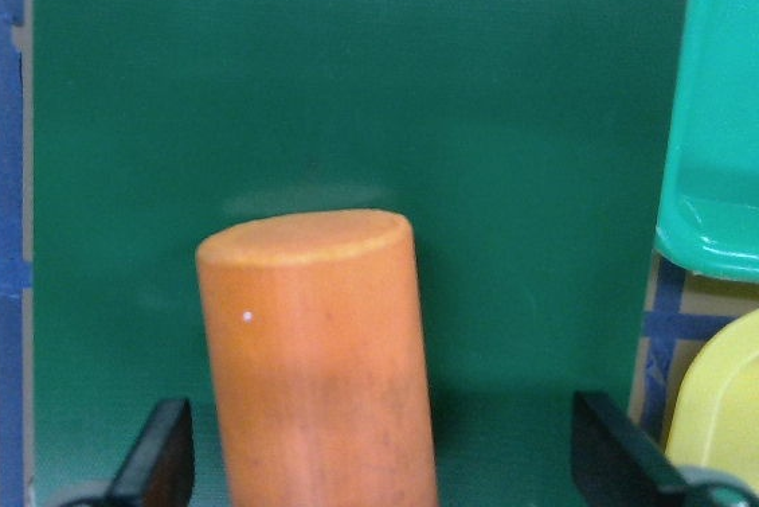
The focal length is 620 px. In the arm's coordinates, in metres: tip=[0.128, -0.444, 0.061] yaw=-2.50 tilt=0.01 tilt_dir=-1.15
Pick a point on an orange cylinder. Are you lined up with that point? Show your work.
Orange cylinder: at (309, 295)
Going straight down, the gripper lands at: (377, 409)
Gap right in the picture ≈ -0.014 m
Gap up in the picture ≈ 0.041 m
Picture right, in the arm's axes = (cos(yaw), sin(yaw)) = (cos(-2.50), sin(-2.50)) = (-0.801, -0.598)
Picture up, in the arm's axes = (-sin(yaw), cos(yaw)) = (0.598, -0.801)
Move = gap right * picture right + gap up * picture up = -0.014 * (-0.801, -0.598) + 0.041 * (0.598, -0.801) = (0.036, -0.024) m
Target = tip + move = (0.128, -0.444) + (0.036, -0.024) = (0.164, -0.468) m
Distance to move = sqrt(0.036^2 + (-0.024)^2) = 0.043 m
Lined up (within 0.02 m)? 0.043 >= 0.02, so no
